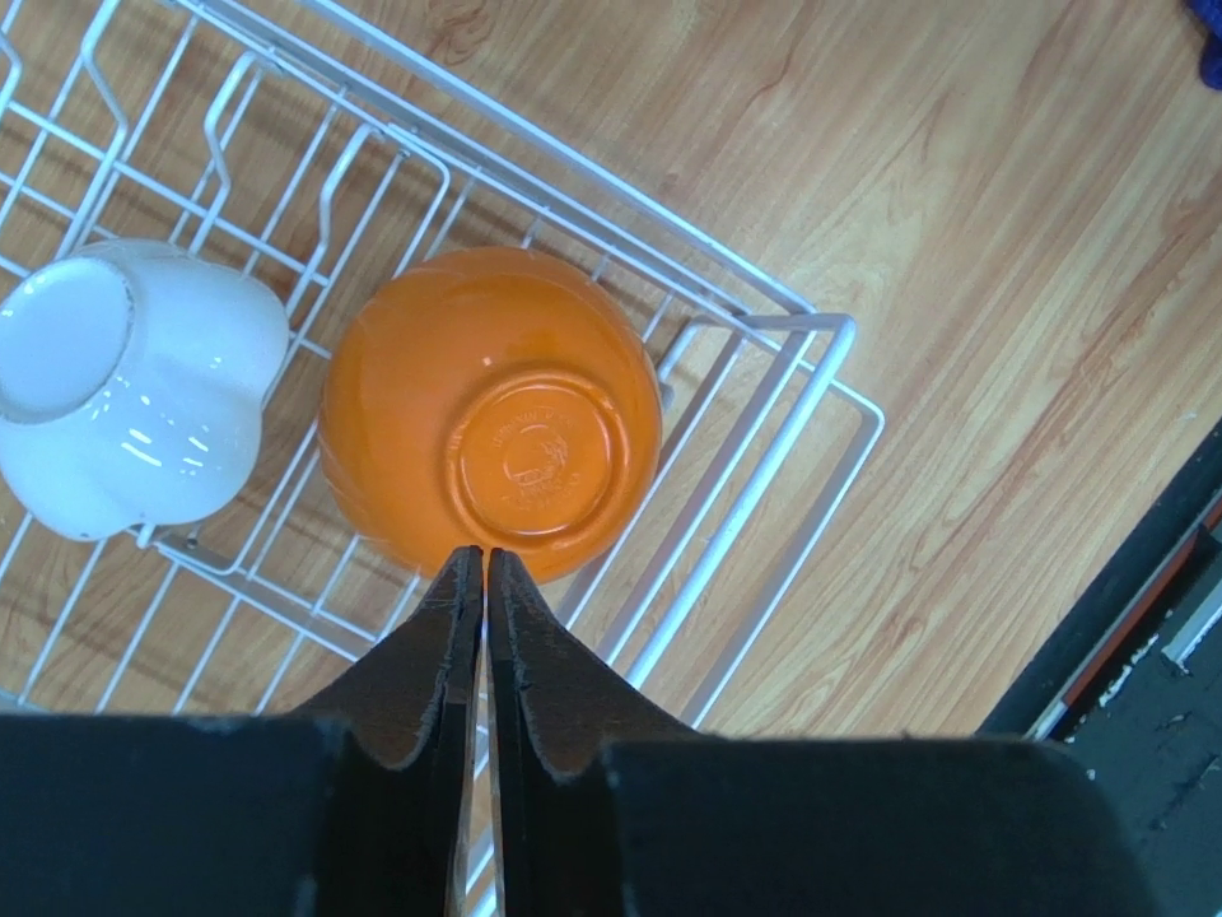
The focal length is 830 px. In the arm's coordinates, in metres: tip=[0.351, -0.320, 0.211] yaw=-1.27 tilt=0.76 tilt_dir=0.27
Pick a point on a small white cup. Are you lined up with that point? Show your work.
Small white cup: at (135, 339)
Where the gripper would land if lowered vertically: (476, 497)
Error right in the picture ≈ -0.092 m
Error up in the picture ≈ 0.043 m
Picture right, in the arm's axes = (cos(yaw), sin(yaw)) = (cos(-1.27), sin(-1.27)) = (0.296, -0.955)
Picture up, in the arm's axes = (-sin(yaw), cos(yaw)) = (0.955, 0.296)
Move = error right · picture right + error up · picture up = -0.092 · (0.296, -0.955) + 0.043 · (0.955, 0.296) = (0.014, 0.101) m
Target = tip + move = (0.351, -0.320) + (0.014, 0.101) = (0.365, -0.219) m
Length of the move = √(0.014² + 0.101²) = 0.102 m
Lined up (within 0.02 m)? 0.102 ≥ 0.02, so no
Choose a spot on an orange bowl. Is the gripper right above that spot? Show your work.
Orange bowl: at (491, 422)
Where the gripper would land if lowered vertically: (476, 497)
Error right in the picture ≈ 0.004 m
Error up in the picture ≈ 0.022 m
Picture right, in the arm's axes = (cos(yaw), sin(yaw)) = (cos(-1.27), sin(-1.27)) = (0.296, -0.955)
Picture up, in the arm's axes = (-sin(yaw), cos(yaw)) = (0.955, 0.296)
Move = error right · picture right + error up · picture up = 0.004 · (0.296, -0.955) + 0.022 · (0.955, 0.296) = (0.022, 0.003) m
Target = tip + move = (0.351, -0.320) + (0.022, 0.003) = (0.373, -0.317) m
Length of the move = √(0.022² + 0.003²) = 0.022 m
Lined up (within 0.02 m)? 0.022 ≥ 0.02, so no
